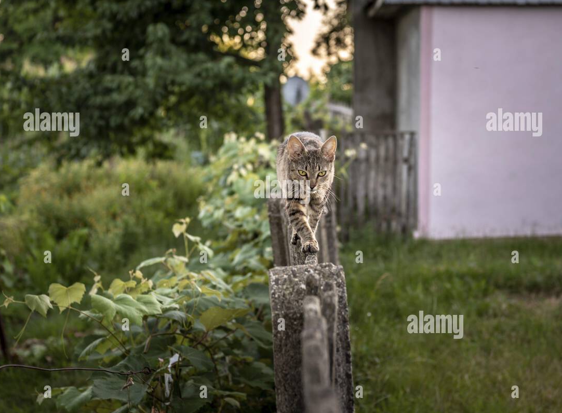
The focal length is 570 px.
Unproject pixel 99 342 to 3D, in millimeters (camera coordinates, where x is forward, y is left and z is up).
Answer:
(2731, 873, -653)

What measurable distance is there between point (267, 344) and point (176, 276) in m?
0.67

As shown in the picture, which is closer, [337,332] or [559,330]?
[337,332]

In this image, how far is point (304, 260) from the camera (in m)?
2.25

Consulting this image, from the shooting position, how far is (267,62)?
28.2 feet

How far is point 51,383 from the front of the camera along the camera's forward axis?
505 centimetres

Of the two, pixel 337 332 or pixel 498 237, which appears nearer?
pixel 337 332

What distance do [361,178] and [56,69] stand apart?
9952 mm

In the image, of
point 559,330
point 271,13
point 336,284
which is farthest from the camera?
point 271,13

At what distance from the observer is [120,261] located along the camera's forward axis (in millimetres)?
8424

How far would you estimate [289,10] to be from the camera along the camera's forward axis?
8.75 meters

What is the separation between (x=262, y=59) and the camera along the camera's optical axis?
9385 mm

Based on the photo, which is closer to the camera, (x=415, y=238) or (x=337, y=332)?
(x=337, y=332)

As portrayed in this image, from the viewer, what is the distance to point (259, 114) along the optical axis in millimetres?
10736

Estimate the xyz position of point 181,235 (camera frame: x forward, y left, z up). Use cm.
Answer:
(933, 164, -48)

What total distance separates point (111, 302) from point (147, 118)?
7.40 meters

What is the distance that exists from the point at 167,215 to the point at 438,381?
23.1 ft

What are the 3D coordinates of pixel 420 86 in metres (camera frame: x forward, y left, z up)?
(8.99, -2.20, 1.88)

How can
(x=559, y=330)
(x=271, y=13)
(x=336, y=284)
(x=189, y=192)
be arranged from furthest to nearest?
(x=189, y=192), (x=271, y=13), (x=559, y=330), (x=336, y=284)

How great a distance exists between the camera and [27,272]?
8.33 m

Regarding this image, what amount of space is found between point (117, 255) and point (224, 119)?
10.6 feet

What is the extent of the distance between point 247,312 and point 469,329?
3227mm

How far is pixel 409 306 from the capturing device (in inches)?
228
